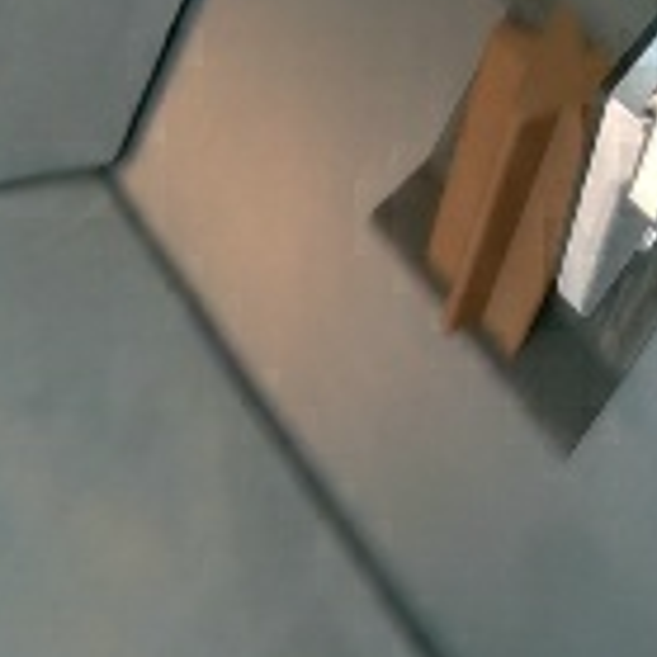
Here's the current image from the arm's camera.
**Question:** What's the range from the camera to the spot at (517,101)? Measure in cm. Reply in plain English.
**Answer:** It's roughly 23.6 cm from the lens.

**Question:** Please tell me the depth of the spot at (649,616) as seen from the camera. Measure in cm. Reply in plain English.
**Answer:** Around 33.0 cm.

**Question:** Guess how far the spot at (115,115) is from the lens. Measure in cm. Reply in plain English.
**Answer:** Roughly 46.0 cm.

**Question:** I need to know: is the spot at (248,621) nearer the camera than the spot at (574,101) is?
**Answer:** No

